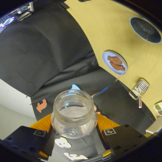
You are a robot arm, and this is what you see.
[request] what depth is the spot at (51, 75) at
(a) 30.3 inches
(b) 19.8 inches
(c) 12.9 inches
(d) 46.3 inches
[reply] (d)
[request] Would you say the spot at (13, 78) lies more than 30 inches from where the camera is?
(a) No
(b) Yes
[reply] (b)
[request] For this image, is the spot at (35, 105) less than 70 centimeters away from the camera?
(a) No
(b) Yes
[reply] (a)
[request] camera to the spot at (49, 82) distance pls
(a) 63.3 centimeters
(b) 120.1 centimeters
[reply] (b)
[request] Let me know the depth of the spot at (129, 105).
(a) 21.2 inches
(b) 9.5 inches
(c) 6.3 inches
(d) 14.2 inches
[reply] (a)
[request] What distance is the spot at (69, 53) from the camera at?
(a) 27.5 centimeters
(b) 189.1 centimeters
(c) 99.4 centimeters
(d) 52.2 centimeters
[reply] (c)
